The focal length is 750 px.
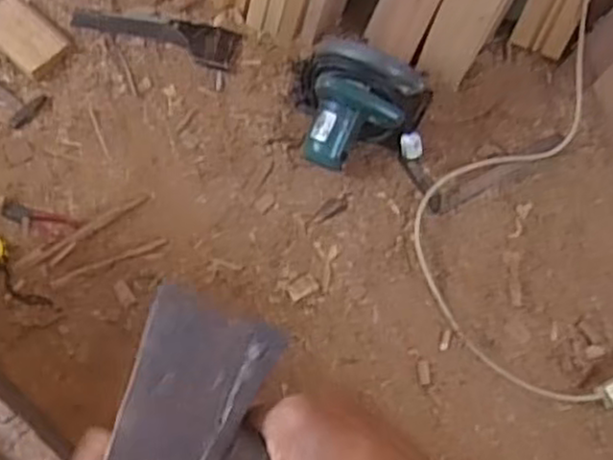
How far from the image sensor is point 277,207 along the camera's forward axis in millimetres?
1373

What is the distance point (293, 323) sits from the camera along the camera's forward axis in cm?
131.8

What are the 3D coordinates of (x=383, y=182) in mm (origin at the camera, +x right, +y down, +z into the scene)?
(139, -86, 1382)

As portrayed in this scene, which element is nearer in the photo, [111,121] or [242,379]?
[242,379]

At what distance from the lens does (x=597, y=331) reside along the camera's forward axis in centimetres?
131.1

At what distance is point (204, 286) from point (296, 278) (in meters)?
0.169

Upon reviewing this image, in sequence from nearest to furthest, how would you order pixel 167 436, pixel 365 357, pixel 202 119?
pixel 167 436, pixel 365 357, pixel 202 119

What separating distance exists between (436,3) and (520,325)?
57.2 cm

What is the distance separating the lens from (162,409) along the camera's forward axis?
0.399 m

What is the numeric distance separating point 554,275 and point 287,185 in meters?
0.500

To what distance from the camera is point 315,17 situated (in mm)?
1427

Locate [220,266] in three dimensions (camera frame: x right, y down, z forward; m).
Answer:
(-0.159, 0.067, 1.356)

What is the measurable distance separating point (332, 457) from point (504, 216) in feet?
3.425

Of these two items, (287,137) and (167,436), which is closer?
(167,436)

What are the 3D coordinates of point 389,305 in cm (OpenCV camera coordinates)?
(14.6, 13.4, 131.8)

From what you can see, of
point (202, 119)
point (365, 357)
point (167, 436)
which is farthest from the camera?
point (202, 119)

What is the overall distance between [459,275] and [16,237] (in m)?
0.801

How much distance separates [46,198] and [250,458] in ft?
3.564

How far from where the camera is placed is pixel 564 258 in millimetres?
1336

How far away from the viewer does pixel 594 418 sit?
4.187 ft

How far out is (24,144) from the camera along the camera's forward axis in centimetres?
141.2

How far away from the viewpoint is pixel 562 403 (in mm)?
1276
